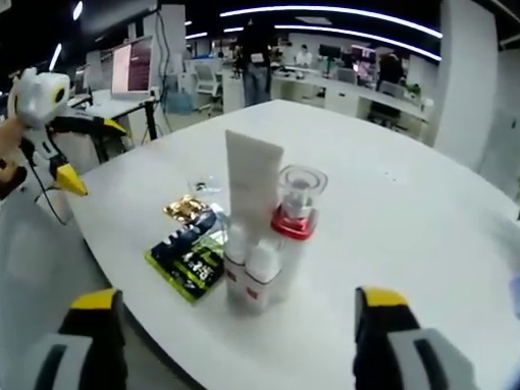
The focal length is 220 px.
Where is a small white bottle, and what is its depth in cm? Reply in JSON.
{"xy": [263, 261], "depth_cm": 17.2}
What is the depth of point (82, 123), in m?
0.258
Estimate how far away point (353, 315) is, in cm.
21.3
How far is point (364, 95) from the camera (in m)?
1.904
